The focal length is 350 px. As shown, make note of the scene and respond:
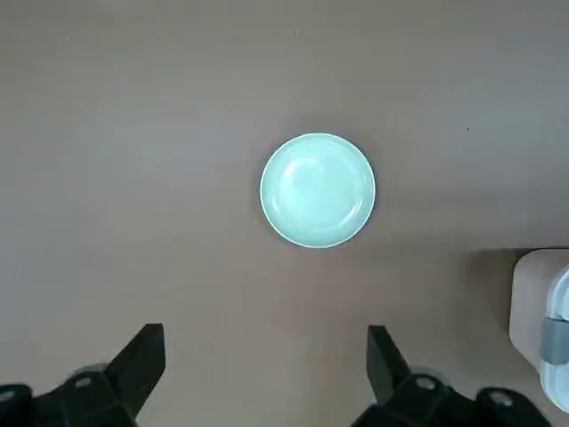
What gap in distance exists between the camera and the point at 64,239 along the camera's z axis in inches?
26.19

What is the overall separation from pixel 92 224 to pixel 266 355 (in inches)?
16.55

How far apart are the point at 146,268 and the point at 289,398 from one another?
1.247ft

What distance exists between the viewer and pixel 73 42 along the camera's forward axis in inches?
24.07

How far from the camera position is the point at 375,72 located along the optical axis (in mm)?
587

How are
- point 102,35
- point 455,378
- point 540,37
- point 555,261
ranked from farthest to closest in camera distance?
1. point 455,378
2. point 102,35
3. point 540,37
4. point 555,261

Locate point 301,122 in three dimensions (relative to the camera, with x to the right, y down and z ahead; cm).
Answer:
(2.8, -16.9, 60.6)

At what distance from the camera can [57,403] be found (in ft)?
0.309

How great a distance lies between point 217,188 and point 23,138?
38.0 centimetres

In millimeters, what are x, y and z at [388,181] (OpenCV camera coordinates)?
(182, -66, 611)

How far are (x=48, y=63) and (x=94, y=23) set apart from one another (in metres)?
0.113

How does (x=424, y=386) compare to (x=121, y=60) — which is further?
(x=121, y=60)

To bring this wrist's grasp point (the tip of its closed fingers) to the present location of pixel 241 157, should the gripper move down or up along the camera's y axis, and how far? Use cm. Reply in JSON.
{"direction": "up", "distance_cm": 16.0}

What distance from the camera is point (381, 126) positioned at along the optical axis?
59.9 cm

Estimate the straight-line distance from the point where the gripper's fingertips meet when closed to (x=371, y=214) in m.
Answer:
0.495

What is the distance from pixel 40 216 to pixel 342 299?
60.2cm

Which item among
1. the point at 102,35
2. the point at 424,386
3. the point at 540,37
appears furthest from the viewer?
the point at 102,35

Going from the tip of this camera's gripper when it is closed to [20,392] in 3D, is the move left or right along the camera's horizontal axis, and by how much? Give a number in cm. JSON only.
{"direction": "left", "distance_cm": 6.3}

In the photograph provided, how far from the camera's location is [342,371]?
0.666 metres

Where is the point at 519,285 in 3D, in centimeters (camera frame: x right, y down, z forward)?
(39.5, 11.3, 57.8)

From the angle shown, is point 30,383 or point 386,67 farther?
point 30,383

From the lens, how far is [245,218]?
63.6cm

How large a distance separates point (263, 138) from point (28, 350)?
2.125ft

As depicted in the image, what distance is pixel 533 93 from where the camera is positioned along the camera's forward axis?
57.5cm

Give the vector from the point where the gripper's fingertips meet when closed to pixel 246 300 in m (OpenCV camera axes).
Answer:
(-0.067, 0.105, 0.502)

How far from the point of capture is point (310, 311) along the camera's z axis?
2.143 feet
